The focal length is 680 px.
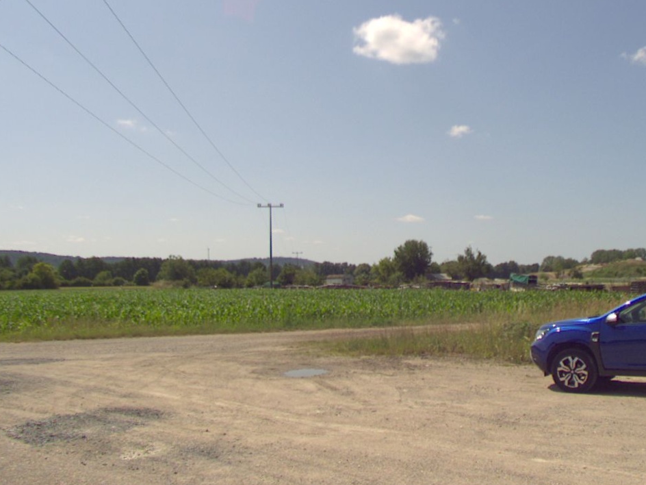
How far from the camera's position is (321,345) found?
62.2 feet

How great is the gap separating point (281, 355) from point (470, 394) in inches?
281

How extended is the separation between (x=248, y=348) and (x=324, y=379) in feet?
22.1

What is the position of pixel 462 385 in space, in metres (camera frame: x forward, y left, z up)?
(11.37, -2.39, -2.36)

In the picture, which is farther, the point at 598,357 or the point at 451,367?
the point at 451,367

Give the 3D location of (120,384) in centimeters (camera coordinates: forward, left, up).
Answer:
(1194, 345, -238)

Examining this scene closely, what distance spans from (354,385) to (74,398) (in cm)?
438

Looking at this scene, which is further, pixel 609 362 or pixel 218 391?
pixel 218 391

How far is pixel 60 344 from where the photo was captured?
20101 mm

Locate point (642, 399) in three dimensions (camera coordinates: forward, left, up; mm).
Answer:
(9615, -4696, -2239)

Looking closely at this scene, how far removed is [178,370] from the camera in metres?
13.9

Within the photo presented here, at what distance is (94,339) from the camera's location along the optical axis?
2056cm

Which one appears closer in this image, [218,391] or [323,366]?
[218,391]

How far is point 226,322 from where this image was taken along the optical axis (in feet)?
78.6

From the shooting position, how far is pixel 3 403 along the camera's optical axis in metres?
9.93

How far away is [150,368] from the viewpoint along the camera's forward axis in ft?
46.9

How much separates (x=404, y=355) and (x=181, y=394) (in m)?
6.08

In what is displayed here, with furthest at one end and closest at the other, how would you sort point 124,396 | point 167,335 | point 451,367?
point 167,335 > point 451,367 > point 124,396

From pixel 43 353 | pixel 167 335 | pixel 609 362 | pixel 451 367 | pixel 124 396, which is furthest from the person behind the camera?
pixel 167 335

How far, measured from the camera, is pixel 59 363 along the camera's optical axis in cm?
1555

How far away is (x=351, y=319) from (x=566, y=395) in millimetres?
15455

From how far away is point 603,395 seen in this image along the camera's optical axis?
10274mm

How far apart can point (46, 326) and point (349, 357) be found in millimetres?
12940
